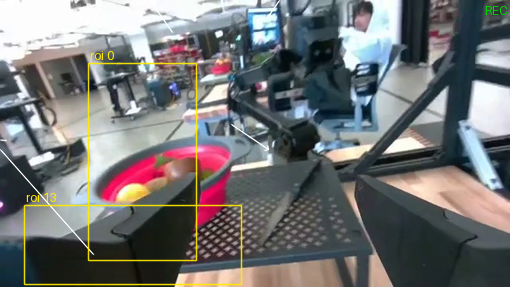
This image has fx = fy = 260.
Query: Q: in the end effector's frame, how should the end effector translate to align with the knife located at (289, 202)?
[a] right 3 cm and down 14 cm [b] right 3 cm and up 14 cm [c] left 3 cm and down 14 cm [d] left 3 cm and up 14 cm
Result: a
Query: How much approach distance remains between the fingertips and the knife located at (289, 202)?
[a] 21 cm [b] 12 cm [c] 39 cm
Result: a
